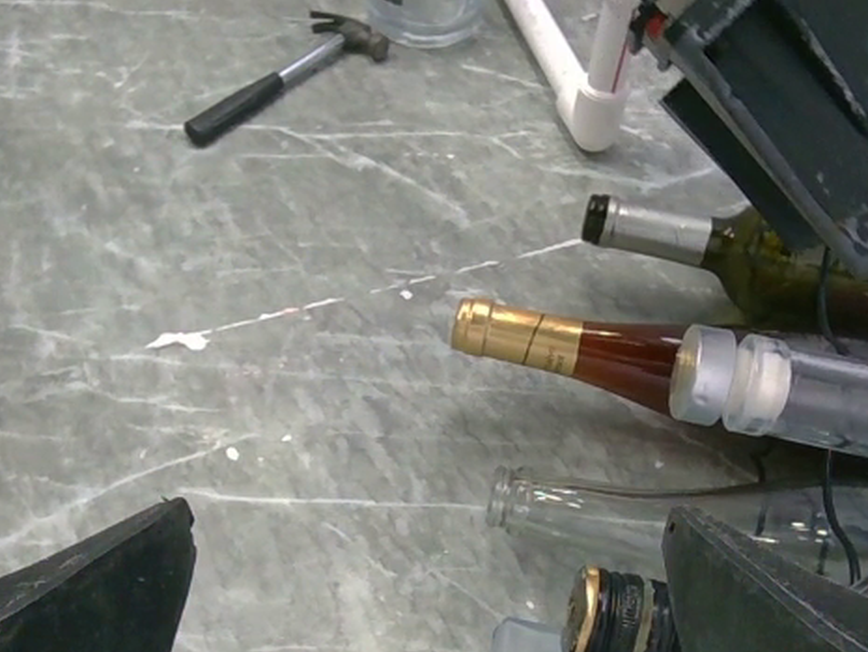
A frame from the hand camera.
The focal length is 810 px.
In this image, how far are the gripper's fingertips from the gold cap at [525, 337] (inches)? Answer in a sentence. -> Measured from the fingertips, the gold cap at [525, 337] is 10.3 inches away.
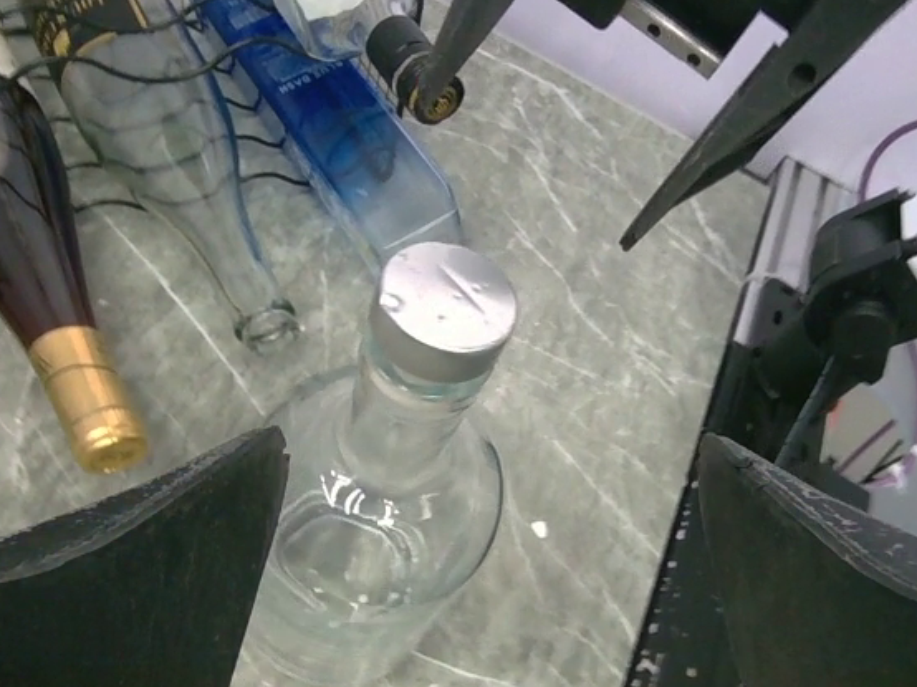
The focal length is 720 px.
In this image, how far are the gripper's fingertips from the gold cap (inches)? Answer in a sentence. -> Measured from the fingertips, the gold cap is 9.2 inches away.
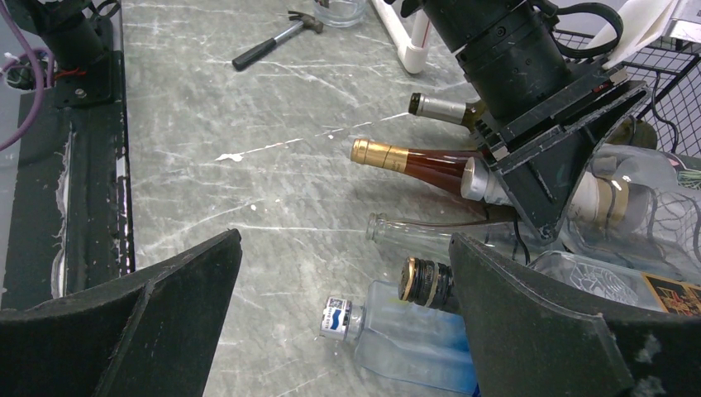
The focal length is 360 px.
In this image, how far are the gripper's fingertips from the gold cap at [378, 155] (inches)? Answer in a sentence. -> Measured from the fingertips, the gold cap at [378, 155] is 10.3 inches away.
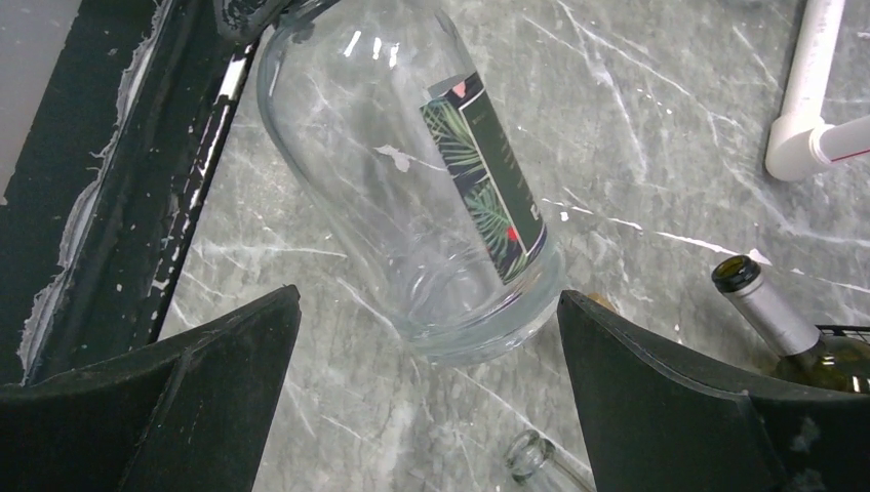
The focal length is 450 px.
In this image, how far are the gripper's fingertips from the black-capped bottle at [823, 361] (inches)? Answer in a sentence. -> Measured from the fingertips, the black-capped bottle at [823, 361] is 11.5 inches away.
